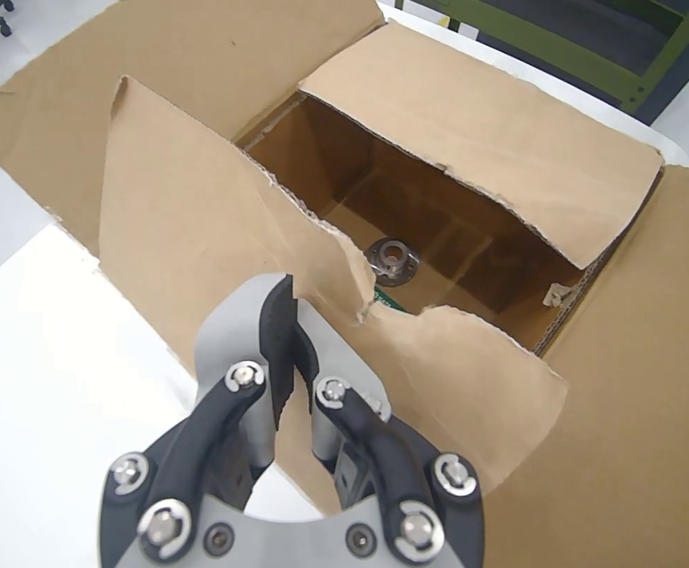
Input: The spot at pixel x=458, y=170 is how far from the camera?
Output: about 22.0cm
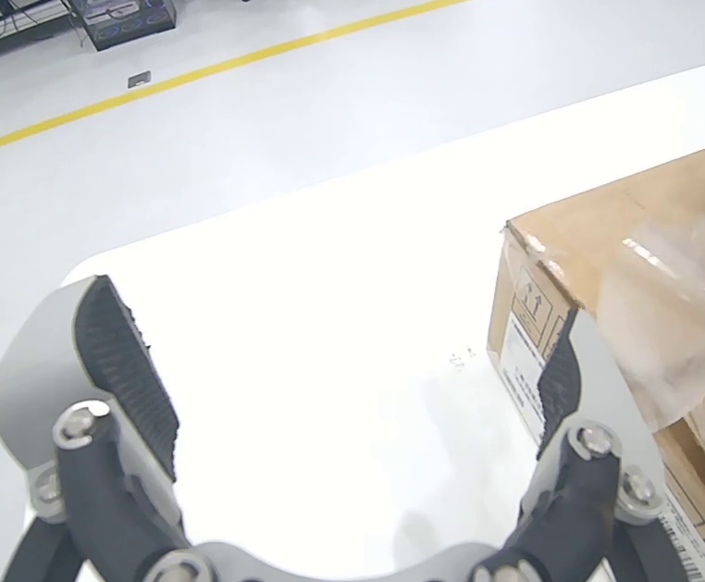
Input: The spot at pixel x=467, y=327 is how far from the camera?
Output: about 41.8cm
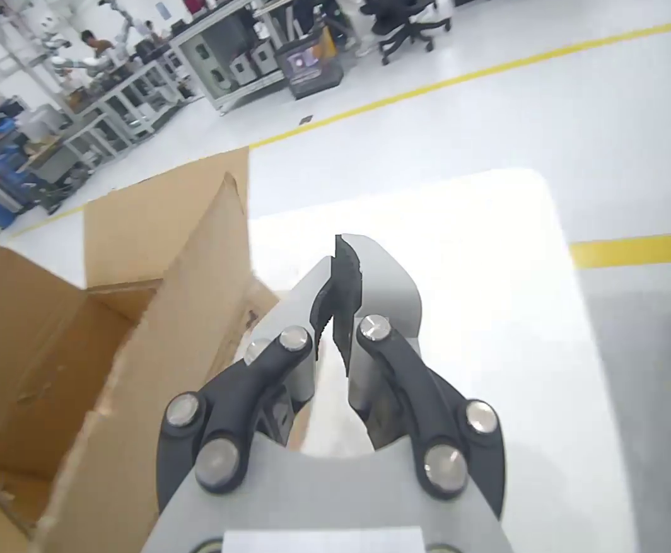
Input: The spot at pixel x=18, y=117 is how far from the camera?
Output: about 357.5cm
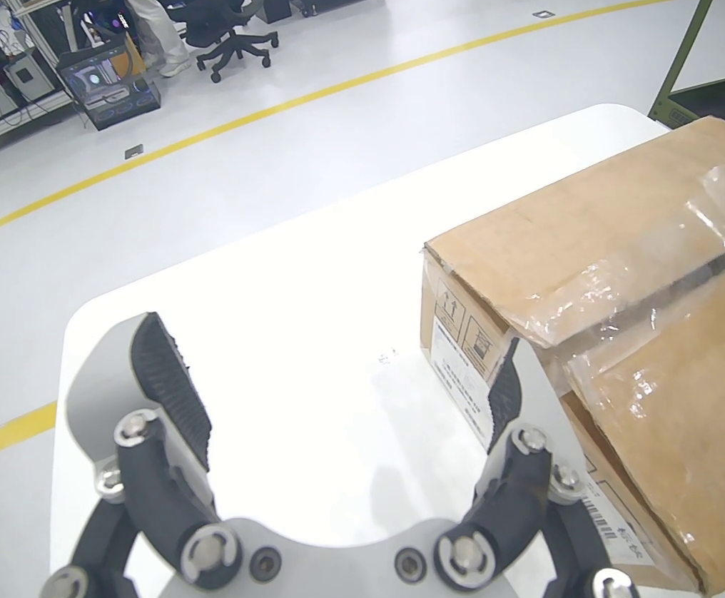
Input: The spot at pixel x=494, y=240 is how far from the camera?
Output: about 25.8cm
